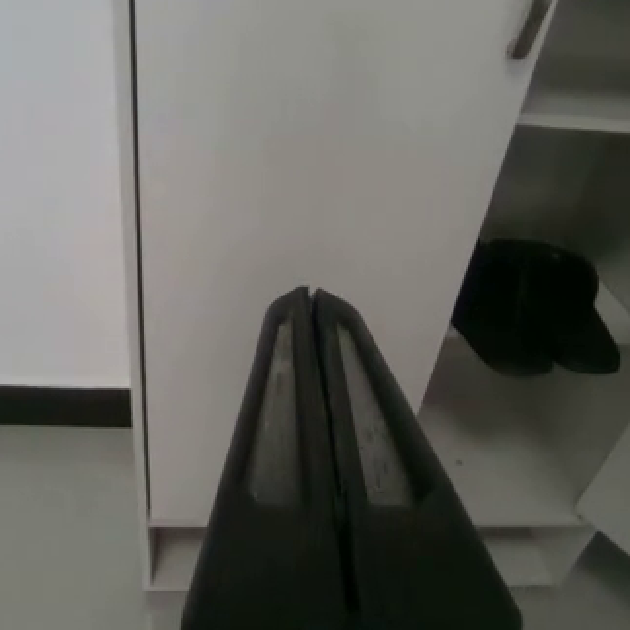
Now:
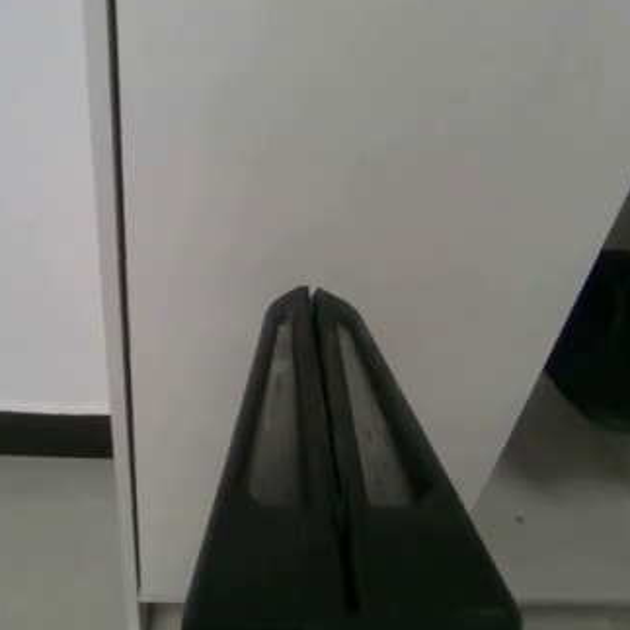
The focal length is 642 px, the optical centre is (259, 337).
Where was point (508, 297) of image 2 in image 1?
[421, 275]
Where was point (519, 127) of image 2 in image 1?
[417, 161]
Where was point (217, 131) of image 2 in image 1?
[217, 168]
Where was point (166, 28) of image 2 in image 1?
[185, 105]
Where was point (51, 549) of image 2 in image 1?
[75, 498]
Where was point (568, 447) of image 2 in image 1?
[502, 404]
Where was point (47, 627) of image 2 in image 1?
[76, 559]
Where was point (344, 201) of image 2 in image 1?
[302, 211]
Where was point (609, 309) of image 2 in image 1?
[516, 287]
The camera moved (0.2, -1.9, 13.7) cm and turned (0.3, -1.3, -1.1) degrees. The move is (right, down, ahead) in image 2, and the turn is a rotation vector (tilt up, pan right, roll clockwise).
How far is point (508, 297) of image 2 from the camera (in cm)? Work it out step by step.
In image 1: (421, 275)
Lens distortion: small
Corrected for the turn = (421, 275) rotated by (-0.3, 1.3, 1.1) degrees = (438, 281)
Disparity in x = 438 − 508 = -70 px
Pixels from centre = 438 − 259 = 179 px
Depth = (focal length × move right − pixels from centre × move ahead) ÷ disparity = (642 × 0.2 − 179 × 13.7) ÷ (-70) = (128.4 − 2452.3) ÷ (-70) = -2323.9 ÷ (-70) = 33.2 cm
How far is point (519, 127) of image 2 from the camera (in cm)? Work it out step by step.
In image 1: (417, 161)
Lens distortion: small
Corrected for the turn = (417, 161) rotated by (-0.3, 1.3, 1.1) degrees = (436, 167)
Disparity in x = 436 − 519 = -83 px
Pixels from centre = 436 − 259 = 177 px
Depth = (focal length × move right − pixels from centre × move ahead) ÷ disparity = (642 × 0.2 − 177 × 13.7) ÷ (-83) = (128.4 − 2424.9) ÷ (-83) = -2296.5 ÷ (-83) = 27.7 cm
